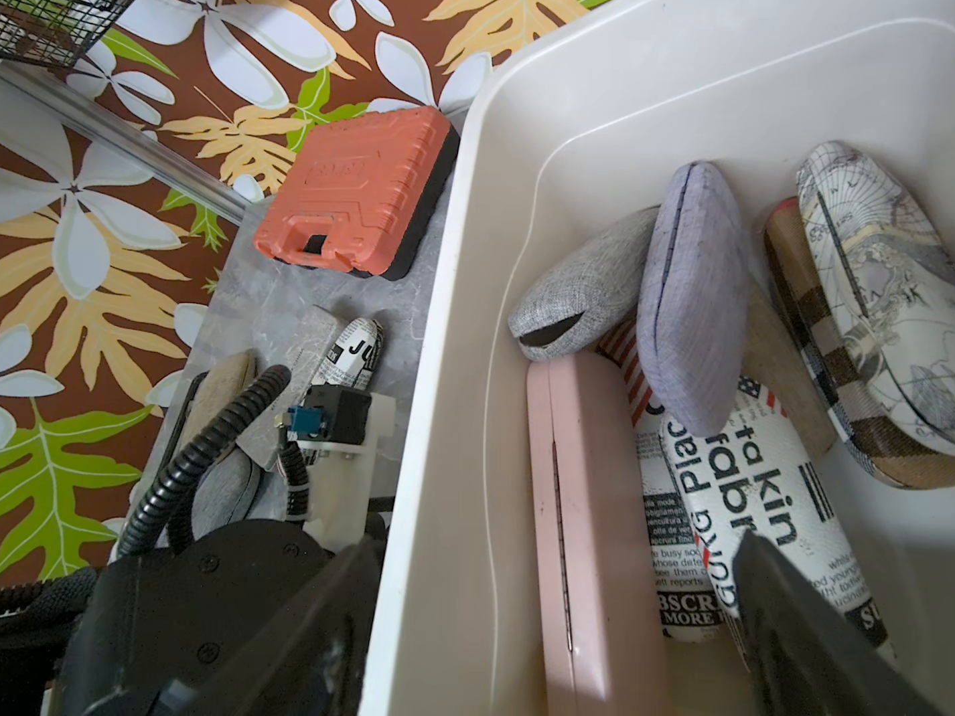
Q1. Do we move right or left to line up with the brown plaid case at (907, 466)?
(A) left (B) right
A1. B

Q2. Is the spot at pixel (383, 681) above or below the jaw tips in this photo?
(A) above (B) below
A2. B

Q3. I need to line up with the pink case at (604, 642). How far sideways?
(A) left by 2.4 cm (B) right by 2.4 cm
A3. B

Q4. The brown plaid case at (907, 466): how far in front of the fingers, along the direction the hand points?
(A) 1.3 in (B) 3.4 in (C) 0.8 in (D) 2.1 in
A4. B

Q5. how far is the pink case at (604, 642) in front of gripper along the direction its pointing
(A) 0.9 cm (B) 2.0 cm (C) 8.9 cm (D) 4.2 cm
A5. D

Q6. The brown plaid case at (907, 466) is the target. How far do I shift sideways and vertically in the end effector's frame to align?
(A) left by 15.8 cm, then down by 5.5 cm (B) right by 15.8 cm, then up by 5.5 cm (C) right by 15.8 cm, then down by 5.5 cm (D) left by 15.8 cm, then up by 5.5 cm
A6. C

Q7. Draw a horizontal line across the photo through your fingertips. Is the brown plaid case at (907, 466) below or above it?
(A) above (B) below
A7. A

